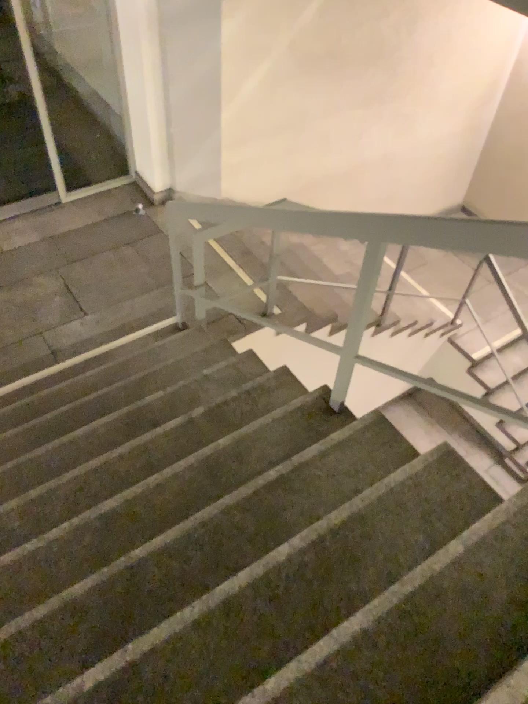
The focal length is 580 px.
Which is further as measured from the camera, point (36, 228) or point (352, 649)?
point (36, 228)

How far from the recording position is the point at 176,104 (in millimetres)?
4262

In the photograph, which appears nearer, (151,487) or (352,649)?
(352,649)

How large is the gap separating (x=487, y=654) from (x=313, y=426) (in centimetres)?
108

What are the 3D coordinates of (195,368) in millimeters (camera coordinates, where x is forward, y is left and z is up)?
(3051, 358, -126)

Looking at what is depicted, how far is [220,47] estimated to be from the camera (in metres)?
4.22

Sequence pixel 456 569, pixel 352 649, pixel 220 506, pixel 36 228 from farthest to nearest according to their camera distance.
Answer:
1. pixel 36 228
2. pixel 220 506
3. pixel 456 569
4. pixel 352 649

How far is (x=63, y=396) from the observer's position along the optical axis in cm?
310

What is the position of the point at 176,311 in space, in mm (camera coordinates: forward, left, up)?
(3463, 522, 204)

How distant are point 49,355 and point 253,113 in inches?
104

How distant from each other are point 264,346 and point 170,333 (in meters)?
0.66

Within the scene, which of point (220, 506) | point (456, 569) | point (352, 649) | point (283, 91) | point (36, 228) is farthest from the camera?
point (283, 91)

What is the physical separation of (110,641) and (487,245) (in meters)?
1.43

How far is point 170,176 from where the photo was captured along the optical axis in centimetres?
472

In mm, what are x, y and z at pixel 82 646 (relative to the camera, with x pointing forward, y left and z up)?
(1572, 492, -822)

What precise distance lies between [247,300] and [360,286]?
192cm

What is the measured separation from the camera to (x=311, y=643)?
4.74ft

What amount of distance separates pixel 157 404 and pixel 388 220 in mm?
1530

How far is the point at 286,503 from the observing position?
1.90 metres

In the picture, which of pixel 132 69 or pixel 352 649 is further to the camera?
pixel 132 69

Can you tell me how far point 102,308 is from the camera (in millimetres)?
4016

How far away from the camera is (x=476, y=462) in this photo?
6.16 ft

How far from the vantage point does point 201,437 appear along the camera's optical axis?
7.76 ft
